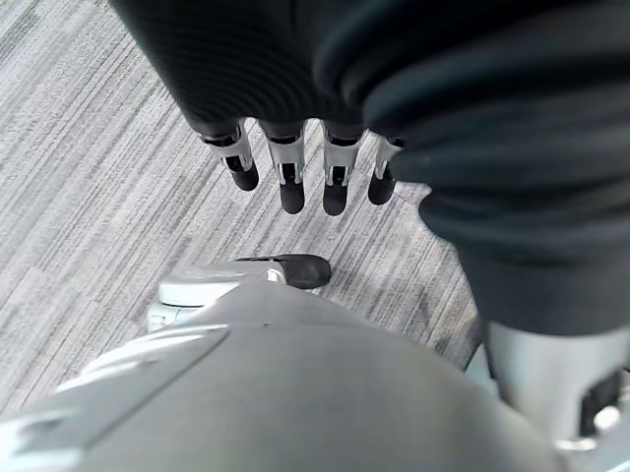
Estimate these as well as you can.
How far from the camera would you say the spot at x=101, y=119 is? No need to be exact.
The depth is 53 centimetres.

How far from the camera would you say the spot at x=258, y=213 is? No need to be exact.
The depth is 54 centimetres.

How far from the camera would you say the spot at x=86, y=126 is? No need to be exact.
The depth is 53 centimetres.

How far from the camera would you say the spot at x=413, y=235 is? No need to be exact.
The depth is 56 centimetres.

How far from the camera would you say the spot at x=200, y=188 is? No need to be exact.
The depth is 54 centimetres.

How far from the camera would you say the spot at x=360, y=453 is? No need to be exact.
The depth is 7 centimetres.

